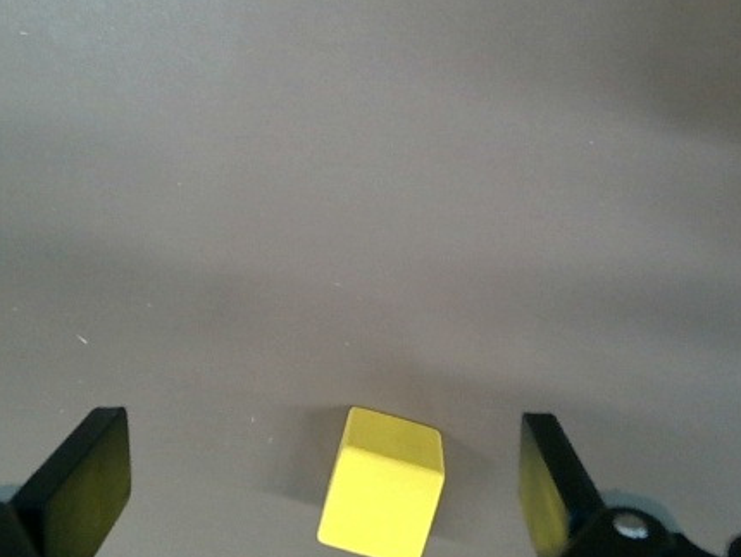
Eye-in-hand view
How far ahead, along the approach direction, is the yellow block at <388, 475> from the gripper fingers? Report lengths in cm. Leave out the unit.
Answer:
13.1
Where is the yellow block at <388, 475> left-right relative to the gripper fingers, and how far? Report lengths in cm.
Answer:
1.8 right
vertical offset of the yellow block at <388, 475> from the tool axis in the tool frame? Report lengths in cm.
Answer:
8.8 down
